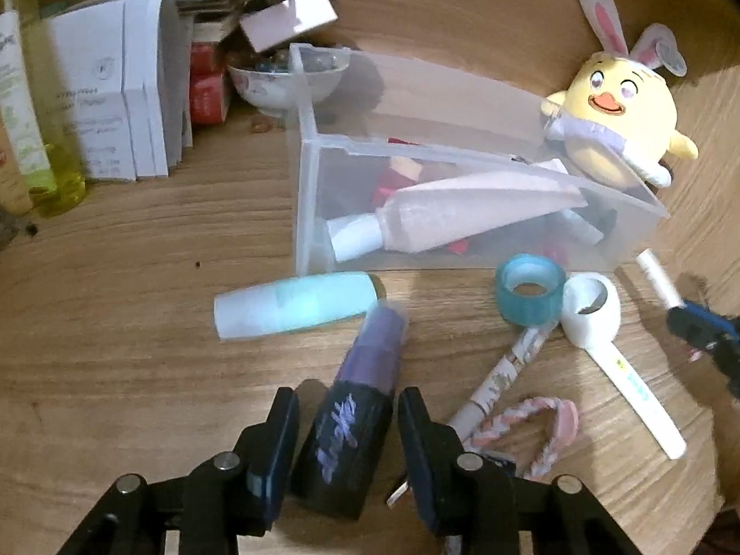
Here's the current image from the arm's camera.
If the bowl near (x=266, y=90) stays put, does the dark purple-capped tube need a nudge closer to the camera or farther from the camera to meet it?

Farther

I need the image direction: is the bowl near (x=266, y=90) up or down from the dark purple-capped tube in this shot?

Up

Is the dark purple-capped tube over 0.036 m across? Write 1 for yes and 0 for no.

0

